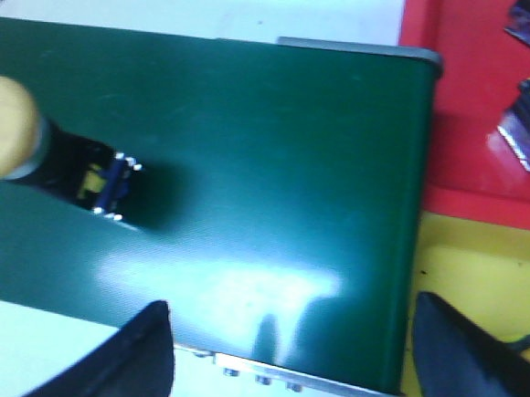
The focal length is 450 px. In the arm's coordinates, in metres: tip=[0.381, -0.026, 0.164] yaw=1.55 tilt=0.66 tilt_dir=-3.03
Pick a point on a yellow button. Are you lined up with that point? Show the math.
Yellow button: at (19, 113)
Going straight down, the gripper lands at: (318, 336)
Error right in the image: about -0.086 m
Error up in the image: about 0.067 m
Image right, in the arm's axes = (cos(yaw), sin(yaw)) = (cos(1.55), sin(1.55)) = (0.021, 1.000)
Image up, in the arm's axes = (-sin(yaw), cos(yaw)) = (-1.000, 0.021)
Move = error right * image right + error up * image up = -0.086 * (0.021, 1.000) + 0.067 * (-1.000, 0.021) = (-0.069, -0.085) m
Goal = tip + move = (0.381, -0.026) + (-0.069, -0.085) = (0.312, -0.111) m
Length of the move = sqrt((-0.069)^2 + (-0.085)^2) = 0.109 m
Lined up (within 0.02 m)? 0.109 >= 0.02, so no
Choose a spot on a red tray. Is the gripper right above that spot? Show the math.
Red tray: at (478, 182)
Going straight down, the gripper lands at: (318, 336)
Error right in the image: about 0.090 m
Error up in the image: about 0.085 m
Image right, in the arm's axes = (cos(yaw), sin(yaw)) = (cos(1.55), sin(1.55)) = (0.021, 1.000)
Image up, in the arm's axes = (-sin(yaw), cos(yaw)) = (-1.000, 0.021)
Move = error right * image right + error up * image up = 0.090 * (0.021, 1.000) + 0.085 * (-1.000, 0.021) = (-0.083, 0.092) m
Goal = tip + move = (0.381, -0.026) + (-0.083, 0.092) = (0.298, 0.066) m
Length of the move = sqrt((-0.083)^2 + 0.092^2) = 0.124 m
Lined up (within 0.02 m)? 0.124 >= 0.02, so no
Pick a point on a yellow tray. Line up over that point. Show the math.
Yellow tray: at (514, 280)
Going straight down, the gripper lands at: (318, 336)
Error right in the image: about 0.103 m
Error up in the image: about 0.028 m
Image right, in the arm's axes = (cos(yaw), sin(yaw)) = (cos(1.55), sin(1.55)) = (0.021, 1.000)
Image up, in the arm's axes = (-sin(yaw), cos(yaw)) = (-1.000, 0.021)
Move = error right * image right + error up * image up = 0.103 * (0.021, 1.000) + 0.028 * (-1.000, 0.021) = (-0.026, 0.104) m
Goal = tip + move = (0.381, -0.026) + (-0.026, 0.104) = (0.355, 0.078) m
Length of the move = sqrt((-0.026)^2 + 0.104^2) = 0.107 m
Already lined up (within 0.02 m)? 0.107 >= 0.02, so no
